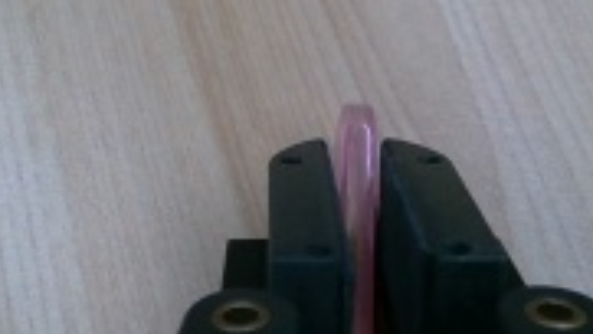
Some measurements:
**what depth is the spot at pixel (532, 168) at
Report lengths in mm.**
roughly 123 millimetres

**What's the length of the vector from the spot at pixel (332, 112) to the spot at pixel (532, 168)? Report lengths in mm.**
roughly 36 millimetres

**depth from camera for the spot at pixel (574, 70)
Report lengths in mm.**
roughly 131 millimetres

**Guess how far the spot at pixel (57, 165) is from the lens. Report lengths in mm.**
roughly 121 millimetres

